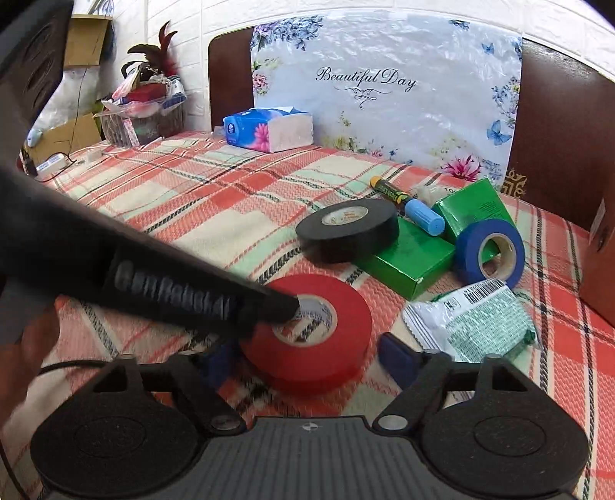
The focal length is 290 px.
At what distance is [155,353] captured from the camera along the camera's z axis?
181 millimetres

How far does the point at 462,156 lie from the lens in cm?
35.2

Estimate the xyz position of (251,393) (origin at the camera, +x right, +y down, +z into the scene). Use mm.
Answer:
(-37, 74, 159)

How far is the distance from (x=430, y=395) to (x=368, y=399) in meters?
0.100

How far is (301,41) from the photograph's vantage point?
38.0cm

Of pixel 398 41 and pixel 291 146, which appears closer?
pixel 398 41

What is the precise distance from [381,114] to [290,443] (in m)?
0.455

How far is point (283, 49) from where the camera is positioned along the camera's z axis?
40.4 centimetres

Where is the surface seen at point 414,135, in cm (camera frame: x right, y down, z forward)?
(15.4, -20.7, 38.0)

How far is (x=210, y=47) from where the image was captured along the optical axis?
49.1cm

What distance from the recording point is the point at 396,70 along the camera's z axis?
334 mm

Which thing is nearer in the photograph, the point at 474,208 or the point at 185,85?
the point at 474,208

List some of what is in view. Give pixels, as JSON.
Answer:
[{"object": "whole roll", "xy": [346, 319]}]

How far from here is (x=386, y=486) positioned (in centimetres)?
3.8

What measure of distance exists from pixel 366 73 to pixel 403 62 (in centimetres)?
6.5

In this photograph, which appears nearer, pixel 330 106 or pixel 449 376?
pixel 449 376

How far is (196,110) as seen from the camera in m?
0.639

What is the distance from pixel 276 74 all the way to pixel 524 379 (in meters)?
0.572
